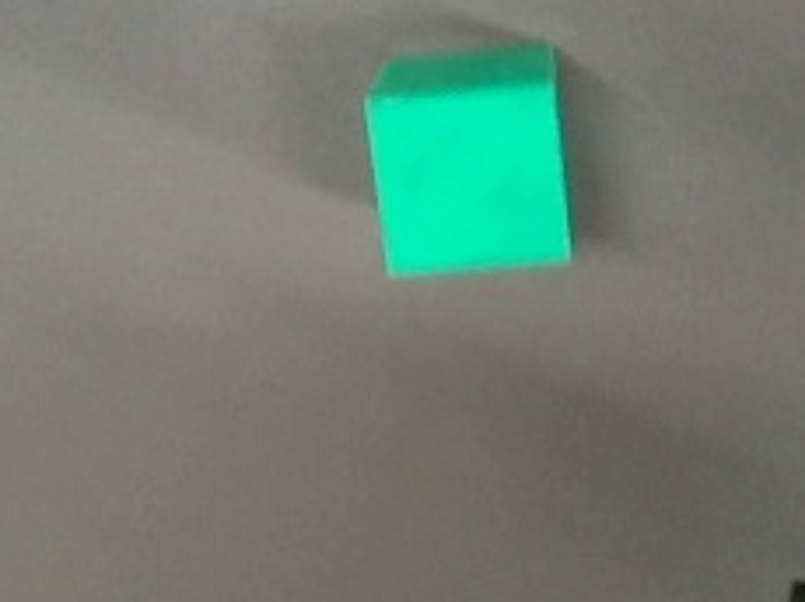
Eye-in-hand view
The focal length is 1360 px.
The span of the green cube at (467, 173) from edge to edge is 3.5 centimeters.
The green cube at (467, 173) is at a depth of 24.3 centimeters.
